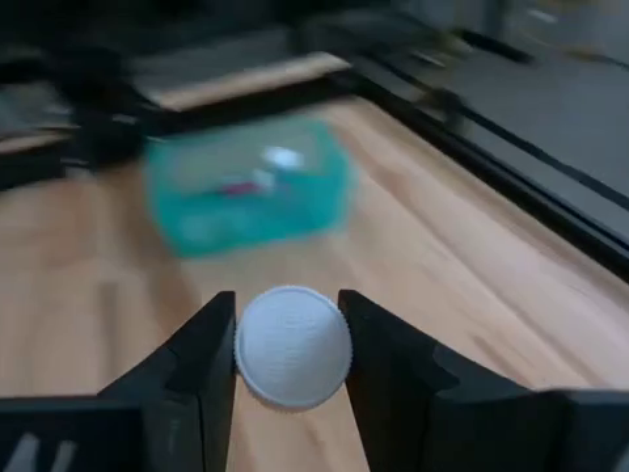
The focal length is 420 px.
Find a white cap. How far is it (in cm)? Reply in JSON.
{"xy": [291, 334], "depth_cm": 9.1}
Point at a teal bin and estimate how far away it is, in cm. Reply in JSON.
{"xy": [210, 168], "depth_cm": 45.1}
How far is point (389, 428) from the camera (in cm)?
7.3
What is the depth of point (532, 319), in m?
0.31
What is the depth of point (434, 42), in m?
2.85
